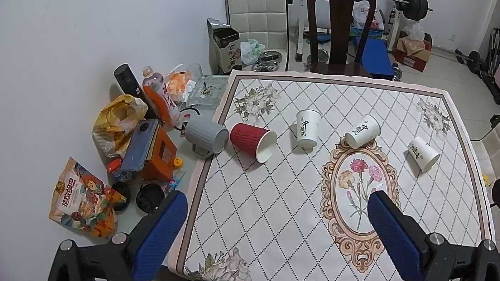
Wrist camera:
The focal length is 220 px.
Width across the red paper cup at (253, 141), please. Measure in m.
0.074 metres
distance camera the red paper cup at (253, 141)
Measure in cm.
52.3 centimetres
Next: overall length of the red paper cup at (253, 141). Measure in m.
0.127 metres
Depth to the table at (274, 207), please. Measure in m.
0.494 metres
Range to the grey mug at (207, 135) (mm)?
547 millimetres
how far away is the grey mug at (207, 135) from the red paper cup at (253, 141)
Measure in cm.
12.5 centimetres
